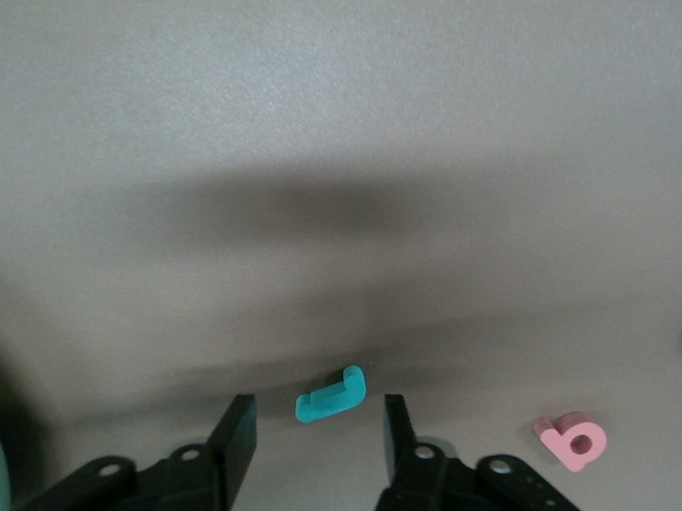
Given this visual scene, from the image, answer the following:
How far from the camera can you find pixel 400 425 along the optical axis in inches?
5.26

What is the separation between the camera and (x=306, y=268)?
0.169m

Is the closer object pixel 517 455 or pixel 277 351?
pixel 277 351

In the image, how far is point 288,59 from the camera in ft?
0.487

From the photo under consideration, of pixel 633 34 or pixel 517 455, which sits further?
pixel 517 455

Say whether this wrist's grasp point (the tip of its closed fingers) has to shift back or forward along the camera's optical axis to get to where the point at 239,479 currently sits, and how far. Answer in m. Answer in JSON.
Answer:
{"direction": "back", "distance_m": 0.025}

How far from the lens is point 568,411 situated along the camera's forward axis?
0.652ft

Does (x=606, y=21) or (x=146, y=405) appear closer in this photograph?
(x=606, y=21)

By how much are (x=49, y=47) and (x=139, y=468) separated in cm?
17.4

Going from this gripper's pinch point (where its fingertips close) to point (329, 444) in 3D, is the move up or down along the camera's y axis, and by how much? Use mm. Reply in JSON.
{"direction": "down", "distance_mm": 24}

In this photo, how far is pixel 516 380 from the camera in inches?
7.53

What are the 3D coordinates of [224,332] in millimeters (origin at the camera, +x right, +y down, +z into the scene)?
(-50, 30, 173)

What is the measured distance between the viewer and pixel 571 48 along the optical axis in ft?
0.510

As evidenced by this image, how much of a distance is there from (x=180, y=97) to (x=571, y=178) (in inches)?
6.15

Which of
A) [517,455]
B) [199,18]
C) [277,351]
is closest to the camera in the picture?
[199,18]

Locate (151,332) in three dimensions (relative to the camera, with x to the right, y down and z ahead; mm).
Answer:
(-80, 30, 170)

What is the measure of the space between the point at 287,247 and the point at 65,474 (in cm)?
14.4

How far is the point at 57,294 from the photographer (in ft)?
0.534

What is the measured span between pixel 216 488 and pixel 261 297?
2.93 inches

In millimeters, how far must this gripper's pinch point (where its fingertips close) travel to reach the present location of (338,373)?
23

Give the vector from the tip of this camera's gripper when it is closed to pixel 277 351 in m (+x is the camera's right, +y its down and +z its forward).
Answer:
(-0.018, -0.023, 0.013)

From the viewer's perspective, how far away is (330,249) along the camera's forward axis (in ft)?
0.550

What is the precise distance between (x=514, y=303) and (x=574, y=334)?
0.115 ft

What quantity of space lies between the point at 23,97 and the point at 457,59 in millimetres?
156

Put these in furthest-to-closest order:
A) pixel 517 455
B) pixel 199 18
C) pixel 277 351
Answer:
pixel 517 455, pixel 277 351, pixel 199 18

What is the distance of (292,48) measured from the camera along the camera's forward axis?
0.484 ft

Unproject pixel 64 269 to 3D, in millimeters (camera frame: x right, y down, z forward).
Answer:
(-110, 4, 161)
